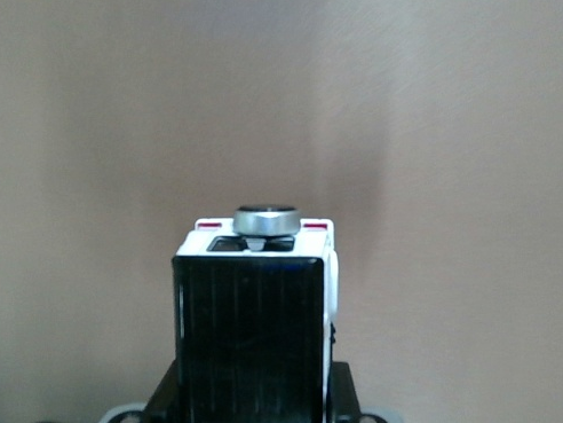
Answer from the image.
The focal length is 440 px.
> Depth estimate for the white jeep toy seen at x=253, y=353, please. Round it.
0.12 m
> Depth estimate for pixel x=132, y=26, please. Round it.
0.20 m
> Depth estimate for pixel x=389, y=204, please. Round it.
0.20 m
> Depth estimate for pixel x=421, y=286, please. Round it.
0.21 m
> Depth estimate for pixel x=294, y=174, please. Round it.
0.20 m
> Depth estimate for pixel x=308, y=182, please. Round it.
0.20 m
